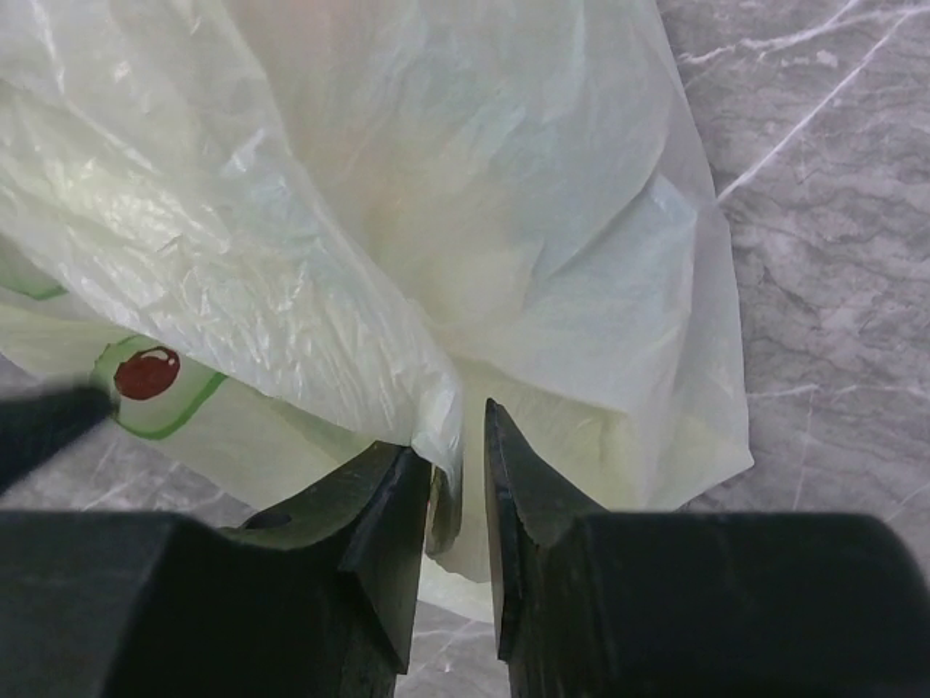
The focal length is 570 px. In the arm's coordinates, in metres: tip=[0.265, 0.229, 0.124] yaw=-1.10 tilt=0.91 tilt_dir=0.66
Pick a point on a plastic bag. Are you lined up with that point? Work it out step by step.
Plastic bag: at (393, 214)
Spot straight below the gripper: (518, 394)
Error right in the image ≈ -0.052 m
Error up in the image ≈ 0.076 m
Image right, in the arm's axes = (cos(yaw), sin(yaw)) = (cos(-1.10), sin(-1.10)) = (0.454, -0.891)
Image up, in the arm's axes = (-sin(yaw), cos(yaw)) = (0.891, 0.454)
Move = error right × image right + error up × image up = -0.052 × (0.454, -0.891) + 0.076 × (0.891, 0.454) = (0.044, 0.081) m
Target = tip + move = (0.265, 0.229) + (0.044, 0.081) = (0.309, 0.310) m
Length of the move = √(0.044² + 0.081²) = 0.092 m
Lined up (within 0.02 m)? 0.092 ≥ 0.02, so no
